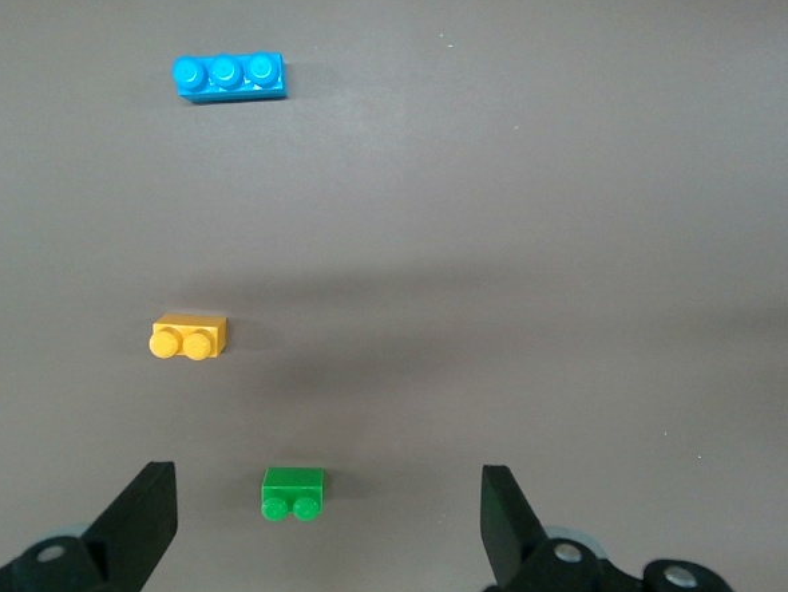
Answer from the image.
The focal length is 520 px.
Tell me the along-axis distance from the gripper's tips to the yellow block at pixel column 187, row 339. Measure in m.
Roughly 0.320 metres ahead of the tips.
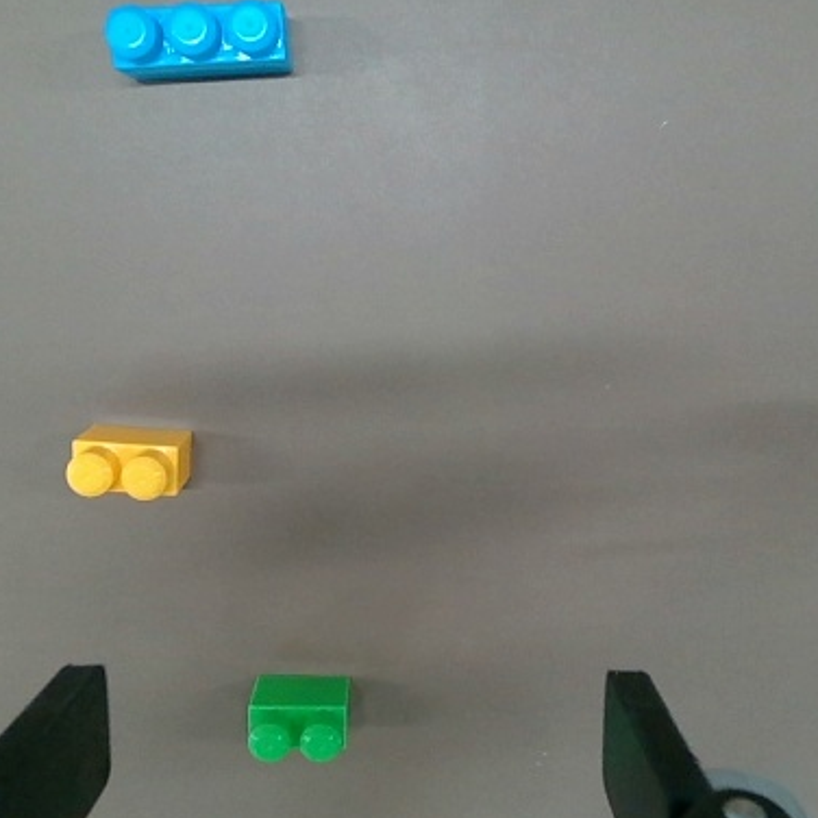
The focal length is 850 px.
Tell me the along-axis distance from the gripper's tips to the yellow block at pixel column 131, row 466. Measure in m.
Roughly 0.320 metres ahead of the tips.
